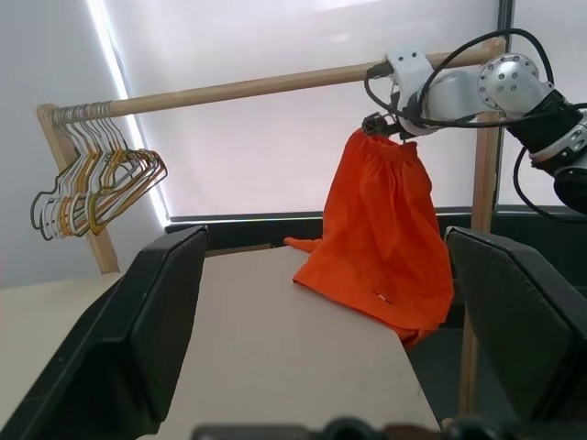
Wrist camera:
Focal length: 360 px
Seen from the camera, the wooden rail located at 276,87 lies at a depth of 63 cm.
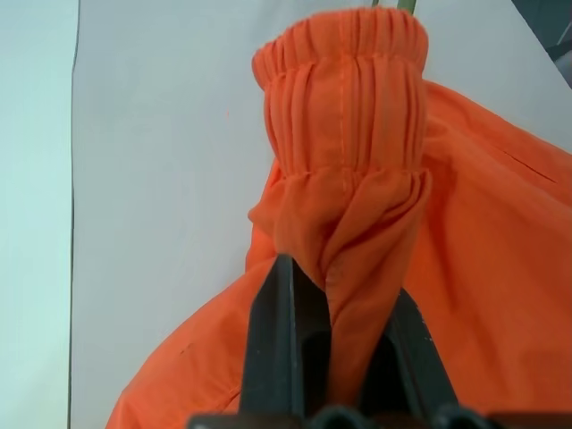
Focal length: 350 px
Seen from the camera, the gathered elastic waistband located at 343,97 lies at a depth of 6 cm.
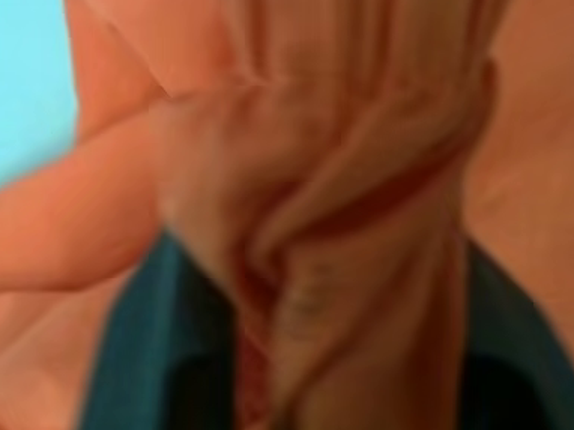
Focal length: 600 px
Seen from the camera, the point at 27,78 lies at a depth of 18 cm.
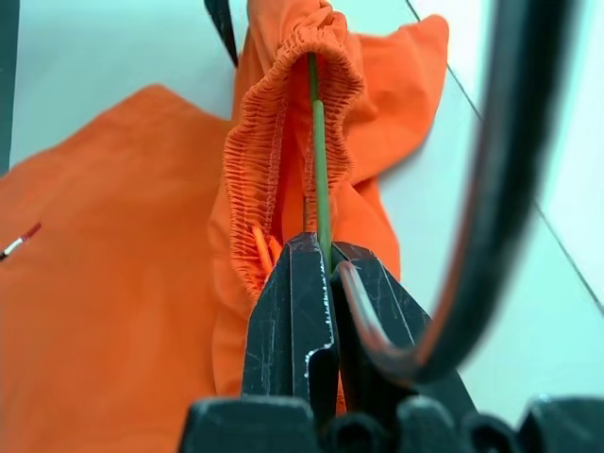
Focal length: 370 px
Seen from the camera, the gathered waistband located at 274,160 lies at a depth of 13 cm.
